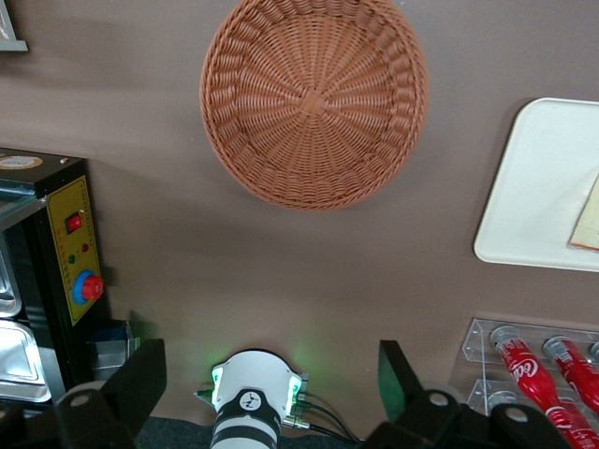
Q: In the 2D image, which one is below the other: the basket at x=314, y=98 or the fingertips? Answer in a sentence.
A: The fingertips appear below the basket at x=314, y=98 in the 2D image.
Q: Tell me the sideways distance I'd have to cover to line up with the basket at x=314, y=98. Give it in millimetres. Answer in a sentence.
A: The horizontal offset in the image from the tool tip to the basket at x=314, y=98 is 31 millimetres right.
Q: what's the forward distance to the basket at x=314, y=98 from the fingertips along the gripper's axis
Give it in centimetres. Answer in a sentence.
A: Along the gripper's pointing direction, the basket at x=314, y=98 lies ahead of the fingertips by 38.1 centimetres.
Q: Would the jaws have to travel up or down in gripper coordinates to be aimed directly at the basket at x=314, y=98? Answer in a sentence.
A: To aim directly at the basket at x=314, y=98, the end effector must shift, in its own frame, up.
